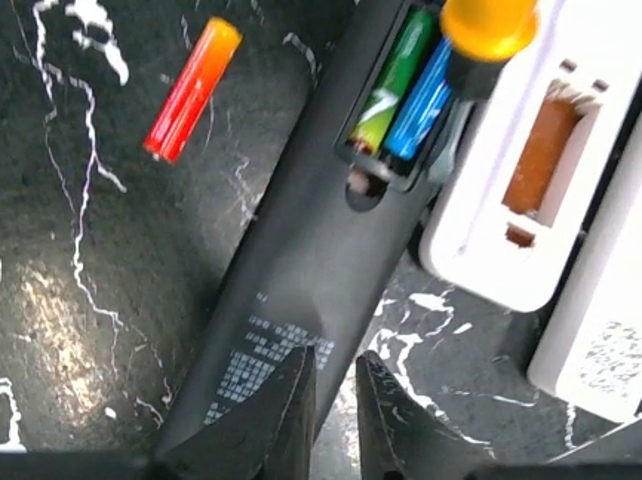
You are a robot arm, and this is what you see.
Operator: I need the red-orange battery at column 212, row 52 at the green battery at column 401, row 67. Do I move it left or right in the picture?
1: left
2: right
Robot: 2: right
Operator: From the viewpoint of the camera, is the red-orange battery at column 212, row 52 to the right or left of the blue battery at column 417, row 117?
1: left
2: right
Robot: 1: left
